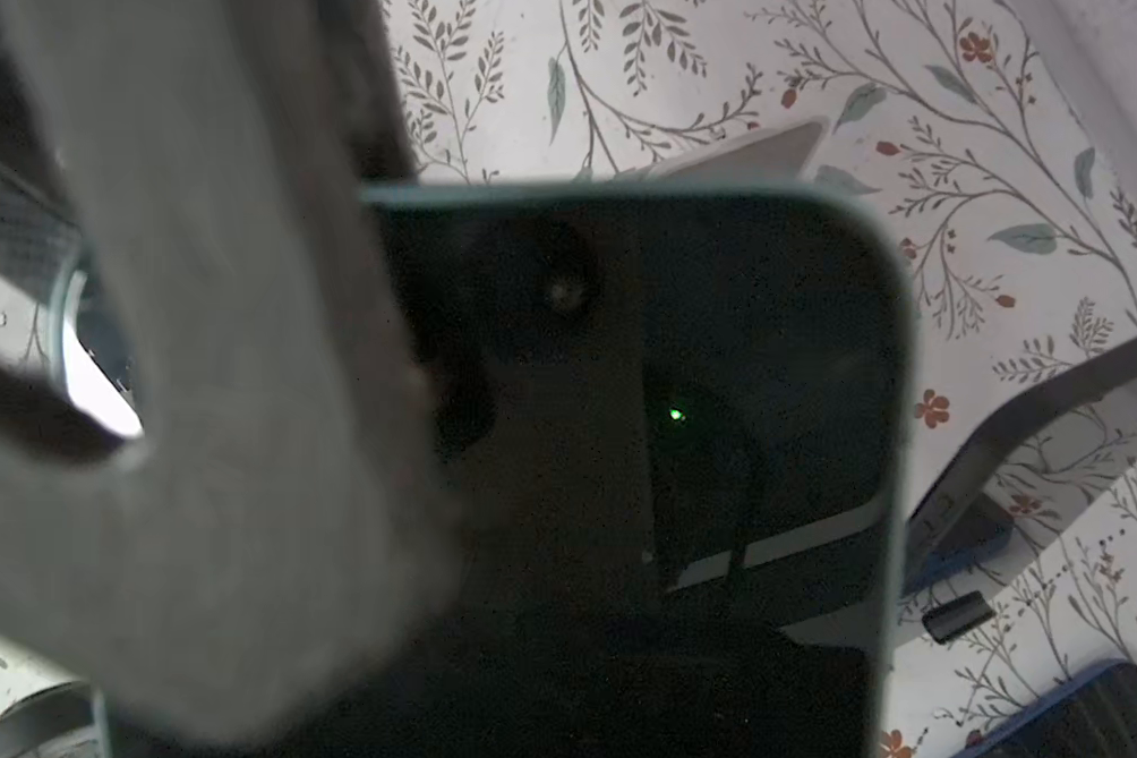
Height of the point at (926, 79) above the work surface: 0 centimeters.
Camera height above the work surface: 33 centimeters.
